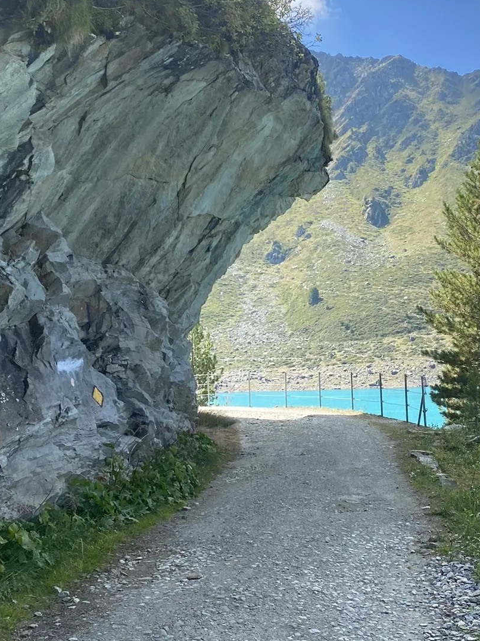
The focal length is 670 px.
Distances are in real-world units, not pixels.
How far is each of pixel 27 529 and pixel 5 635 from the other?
8.12 ft

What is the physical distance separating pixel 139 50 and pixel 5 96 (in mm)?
4211

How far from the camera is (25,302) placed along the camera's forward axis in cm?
1146

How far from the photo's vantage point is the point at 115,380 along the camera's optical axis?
16215 mm

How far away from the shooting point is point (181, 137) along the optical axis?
17.1 metres

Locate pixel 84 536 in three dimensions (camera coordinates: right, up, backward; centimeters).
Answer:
(-234, -329, -1048)

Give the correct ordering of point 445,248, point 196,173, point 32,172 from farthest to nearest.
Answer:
point 445,248 > point 196,173 > point 32,172

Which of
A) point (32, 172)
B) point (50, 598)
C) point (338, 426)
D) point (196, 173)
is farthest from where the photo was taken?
point (338, 426)

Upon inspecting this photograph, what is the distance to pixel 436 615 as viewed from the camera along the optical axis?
8187 millimetres

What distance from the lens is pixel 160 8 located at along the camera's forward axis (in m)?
12.8

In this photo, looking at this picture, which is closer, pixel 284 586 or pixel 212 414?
pixel 284 586

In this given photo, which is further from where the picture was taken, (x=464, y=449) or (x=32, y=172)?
(x=464, y=449)

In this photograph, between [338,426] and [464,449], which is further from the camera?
[338,426]

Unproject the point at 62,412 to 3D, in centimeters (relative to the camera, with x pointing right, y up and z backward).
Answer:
(-305, -158, -1187)

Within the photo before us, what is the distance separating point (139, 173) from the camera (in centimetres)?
1703

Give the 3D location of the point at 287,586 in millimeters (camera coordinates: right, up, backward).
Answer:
(659, -3611, -9188)

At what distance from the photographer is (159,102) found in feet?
50.0

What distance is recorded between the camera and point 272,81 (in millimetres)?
18142

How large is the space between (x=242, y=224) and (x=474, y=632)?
18961 millimetres

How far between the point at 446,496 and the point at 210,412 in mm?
21147

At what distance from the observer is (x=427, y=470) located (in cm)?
1722

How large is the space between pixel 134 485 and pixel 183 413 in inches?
295

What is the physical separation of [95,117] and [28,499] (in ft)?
24.7
